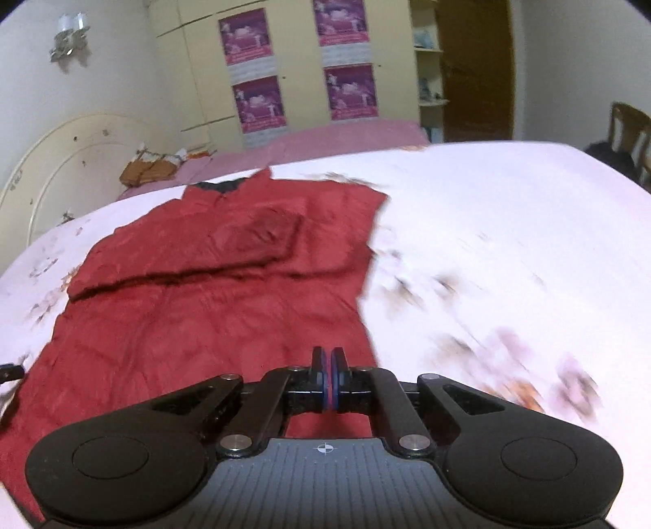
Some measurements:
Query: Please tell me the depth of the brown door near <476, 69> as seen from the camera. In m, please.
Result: Its depth is about 2.13 metres.
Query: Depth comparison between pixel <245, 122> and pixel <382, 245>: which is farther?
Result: Pixel <245, 122> is farther.
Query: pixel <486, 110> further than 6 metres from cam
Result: no
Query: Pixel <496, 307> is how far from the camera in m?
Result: It's 0.28 metres away.
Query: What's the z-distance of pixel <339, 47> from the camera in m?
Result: Around 1.80 metres.
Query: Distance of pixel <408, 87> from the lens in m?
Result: Looks like 1.99 metres.
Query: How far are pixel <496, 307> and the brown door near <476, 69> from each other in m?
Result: Estimated: 3.00 metres.
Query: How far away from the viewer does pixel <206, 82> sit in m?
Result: 1.95 metres.
